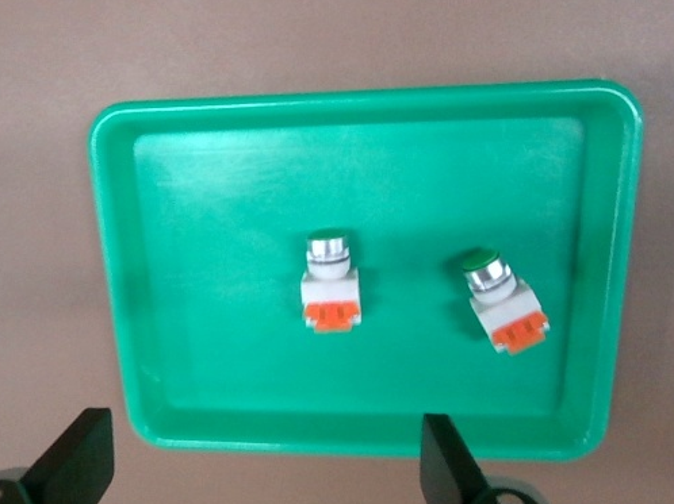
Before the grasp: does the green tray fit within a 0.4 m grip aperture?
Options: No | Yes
Yes

